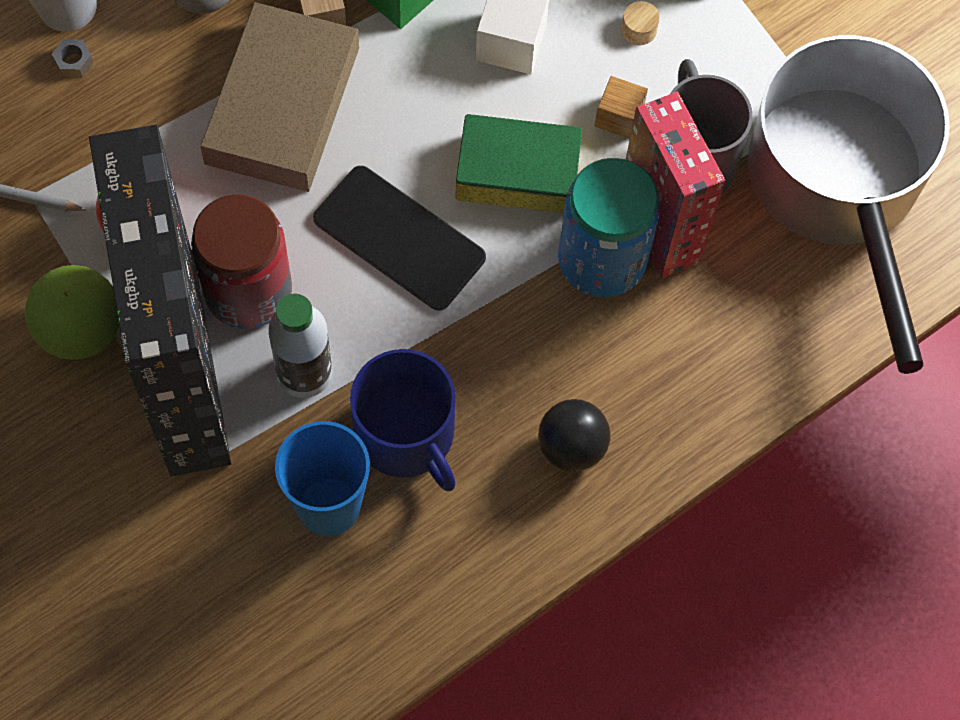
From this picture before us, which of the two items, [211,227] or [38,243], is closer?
[211,227]

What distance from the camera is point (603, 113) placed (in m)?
1.835

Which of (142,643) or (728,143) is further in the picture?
(728,143)

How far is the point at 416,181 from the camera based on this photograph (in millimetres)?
1839

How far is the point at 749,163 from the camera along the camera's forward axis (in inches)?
72.62

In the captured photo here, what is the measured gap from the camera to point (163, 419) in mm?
1594

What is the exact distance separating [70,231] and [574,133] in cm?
47.4

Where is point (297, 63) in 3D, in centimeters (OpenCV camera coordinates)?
(-17.1, -27.8, 183.9)

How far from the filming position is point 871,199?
5.702 feet

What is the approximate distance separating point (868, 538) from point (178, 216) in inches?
42.68

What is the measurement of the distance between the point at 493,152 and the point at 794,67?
290 mm

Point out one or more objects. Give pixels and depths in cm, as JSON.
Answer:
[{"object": "jar", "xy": [608, 227], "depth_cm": 168.1}]

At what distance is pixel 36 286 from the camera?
1720 mm

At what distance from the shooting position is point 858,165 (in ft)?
6.077

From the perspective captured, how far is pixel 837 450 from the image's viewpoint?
2393mm

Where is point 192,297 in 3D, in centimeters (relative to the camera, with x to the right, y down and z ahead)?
(-23.0, -5.0, 157.2)

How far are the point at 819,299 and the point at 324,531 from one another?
19.86 inches
